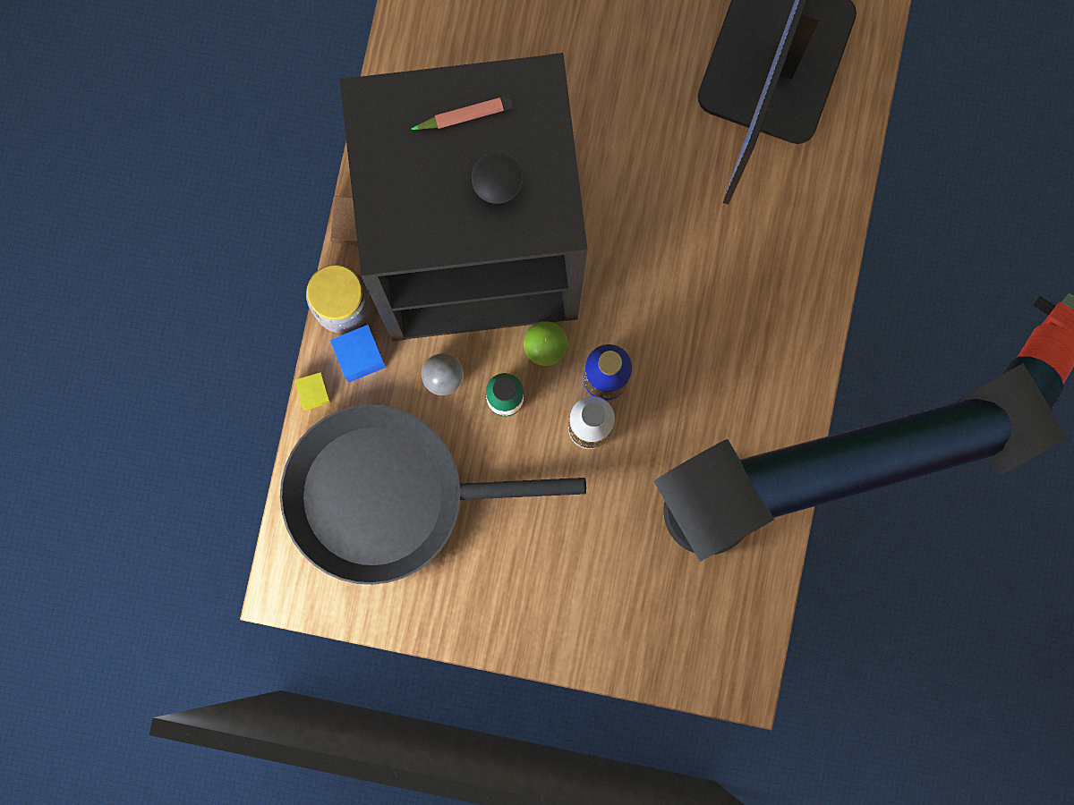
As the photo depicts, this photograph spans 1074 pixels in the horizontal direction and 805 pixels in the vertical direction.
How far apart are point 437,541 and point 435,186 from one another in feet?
1.992

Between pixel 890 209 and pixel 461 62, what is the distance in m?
1.027

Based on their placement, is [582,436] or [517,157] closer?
[517,157]

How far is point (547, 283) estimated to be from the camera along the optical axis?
252.3cm

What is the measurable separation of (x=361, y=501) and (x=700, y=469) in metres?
0.766

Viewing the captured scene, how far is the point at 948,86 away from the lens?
11.717ft

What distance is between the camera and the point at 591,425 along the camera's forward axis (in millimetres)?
2593

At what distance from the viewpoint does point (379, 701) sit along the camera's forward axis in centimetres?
344.8

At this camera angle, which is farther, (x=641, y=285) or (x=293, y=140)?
(x=293, y=140)

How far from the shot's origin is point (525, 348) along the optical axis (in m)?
2.740

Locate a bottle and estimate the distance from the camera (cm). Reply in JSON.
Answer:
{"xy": [591, 422], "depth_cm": 259.4}

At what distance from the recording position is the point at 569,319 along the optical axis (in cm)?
277.5

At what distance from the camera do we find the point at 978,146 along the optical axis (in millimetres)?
3559

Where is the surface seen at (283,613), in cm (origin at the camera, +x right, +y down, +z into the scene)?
(-34.0, 28.3, 273.7)

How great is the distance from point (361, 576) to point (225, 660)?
2.711ft

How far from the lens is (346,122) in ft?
7.528

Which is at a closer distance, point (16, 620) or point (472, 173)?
point (472, 173)

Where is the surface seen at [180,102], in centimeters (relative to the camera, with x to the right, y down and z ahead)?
(-62.3, -52.4, 356.5)
